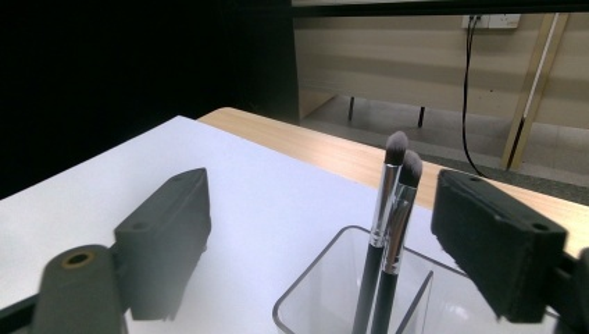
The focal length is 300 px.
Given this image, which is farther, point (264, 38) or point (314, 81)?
point (314, 81)

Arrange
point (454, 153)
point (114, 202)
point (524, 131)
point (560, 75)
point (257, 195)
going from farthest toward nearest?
point (454, 153) → point (524, 131) → point (560, 75) → point (114, 202) → point (257, 195)

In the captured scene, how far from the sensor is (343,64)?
153.2 centimetres

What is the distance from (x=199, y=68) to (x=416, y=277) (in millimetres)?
1359

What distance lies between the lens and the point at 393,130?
68.40 inches

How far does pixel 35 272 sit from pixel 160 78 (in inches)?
39.84

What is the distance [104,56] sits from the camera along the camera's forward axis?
0.98 metres

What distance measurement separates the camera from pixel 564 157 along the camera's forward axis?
4.303ft

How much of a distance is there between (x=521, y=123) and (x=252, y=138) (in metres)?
1.19

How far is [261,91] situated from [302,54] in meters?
0.38

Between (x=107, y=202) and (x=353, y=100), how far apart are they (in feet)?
5.82

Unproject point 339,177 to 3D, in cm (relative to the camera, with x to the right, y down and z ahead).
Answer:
(5.3, 1.3, 34.9)

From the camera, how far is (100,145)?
40.50 inches

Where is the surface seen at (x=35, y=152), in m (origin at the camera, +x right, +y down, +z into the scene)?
(-0.763, -0.041, 0.883)

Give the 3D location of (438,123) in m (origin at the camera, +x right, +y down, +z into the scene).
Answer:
(0.819, -0.244, 1.708)

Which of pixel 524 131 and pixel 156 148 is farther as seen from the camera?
pixel 524 131

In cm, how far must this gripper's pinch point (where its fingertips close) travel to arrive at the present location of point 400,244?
5.0

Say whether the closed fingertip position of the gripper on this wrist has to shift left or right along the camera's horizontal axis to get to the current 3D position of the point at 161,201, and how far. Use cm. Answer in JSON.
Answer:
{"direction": "left", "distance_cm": 4.2}

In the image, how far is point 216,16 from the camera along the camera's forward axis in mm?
1335

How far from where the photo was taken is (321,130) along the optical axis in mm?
1871

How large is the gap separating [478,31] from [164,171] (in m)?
1.19

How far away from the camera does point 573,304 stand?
0.198 ft

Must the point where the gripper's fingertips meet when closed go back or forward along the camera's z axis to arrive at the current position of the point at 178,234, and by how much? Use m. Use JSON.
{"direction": "back", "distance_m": 0.039}

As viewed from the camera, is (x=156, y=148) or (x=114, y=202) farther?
(x=156, y=148)

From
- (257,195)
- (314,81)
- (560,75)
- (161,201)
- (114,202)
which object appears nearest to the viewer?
(161,201)

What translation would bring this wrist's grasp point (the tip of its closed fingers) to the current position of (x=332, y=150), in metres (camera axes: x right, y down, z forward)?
(0.047, -0.028, 0.323)

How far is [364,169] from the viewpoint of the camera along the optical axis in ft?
1.27
